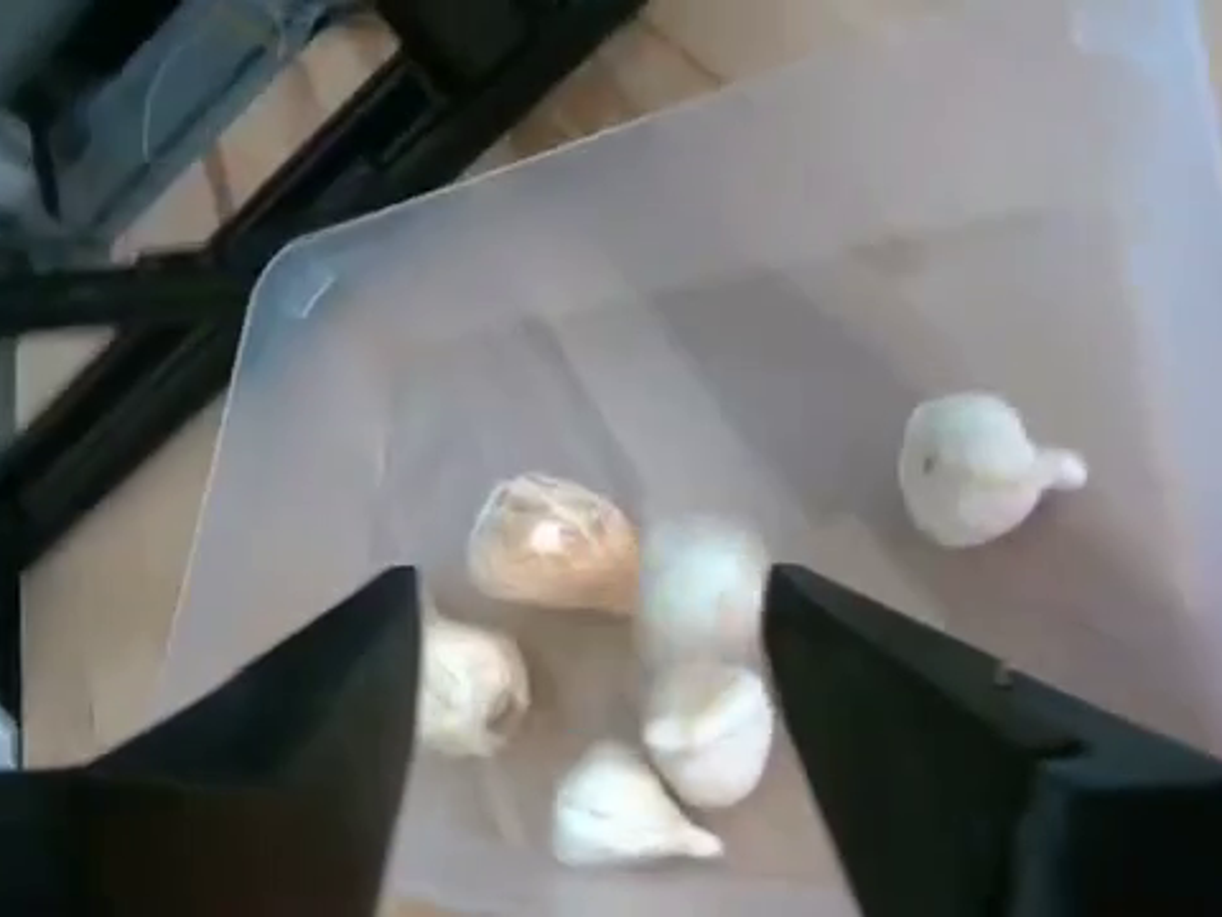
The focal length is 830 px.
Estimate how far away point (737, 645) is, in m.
0.215
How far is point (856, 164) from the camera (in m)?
0.214
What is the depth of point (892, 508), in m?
0.209
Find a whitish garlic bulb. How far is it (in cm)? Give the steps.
Pixel: (978, 475)
Edge pixels: (940, 398), (1019, 523)
Apparent size = √((1019 - 940)² + (523 - 398)²) = 148 px
True size ≈ 3.2 cm
Depth = focal length · true size / apparent size = 830 · 3.2 / 148 = 17.9 cm
